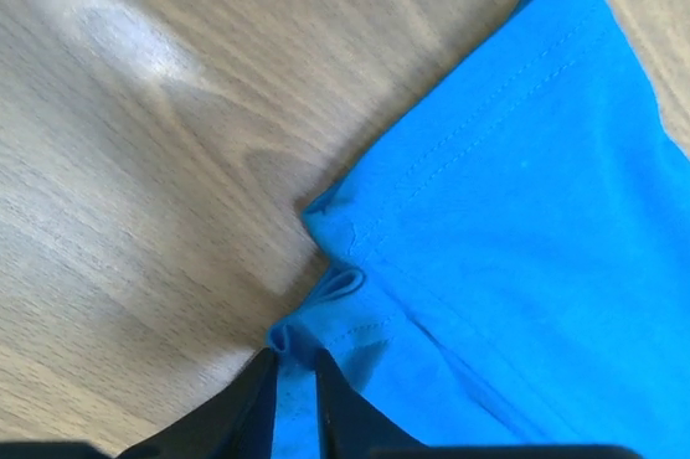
From the jaws, how far left or right is the blue cloth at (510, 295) (mm)? Roughly is fine. Don't use digits. Right by seventy-four millimetres
Depth to the blue cloth, please. Answer in mm. Roughly is fine. Don't use digits. One hundred sixty-eight millimetres
